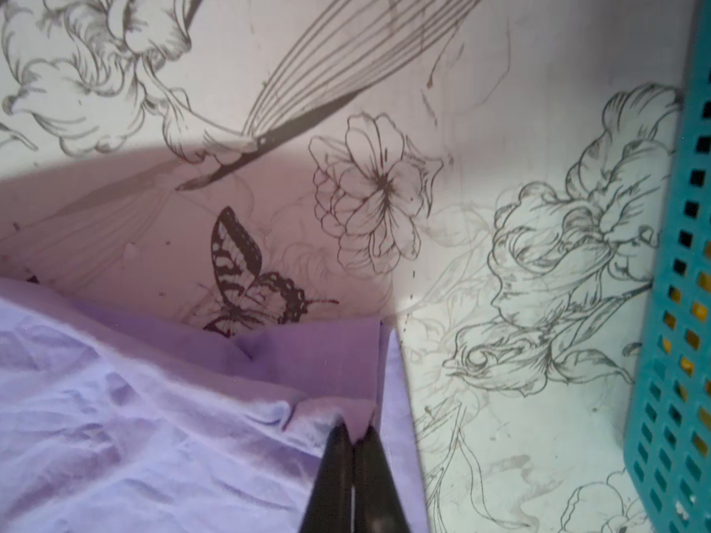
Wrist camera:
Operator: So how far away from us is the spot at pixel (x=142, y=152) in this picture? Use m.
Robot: 0.139 m
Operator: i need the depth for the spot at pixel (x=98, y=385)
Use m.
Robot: 0.168 m
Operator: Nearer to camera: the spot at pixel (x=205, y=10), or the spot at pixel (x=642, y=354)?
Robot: the spot at pixel (x=205, y=10)
